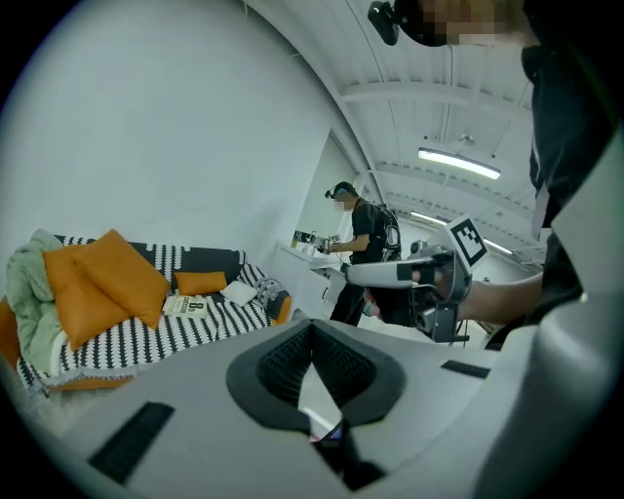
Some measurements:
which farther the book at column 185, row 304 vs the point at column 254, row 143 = point at column 254, row 143
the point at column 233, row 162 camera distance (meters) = 0.969
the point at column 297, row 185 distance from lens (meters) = 1.582
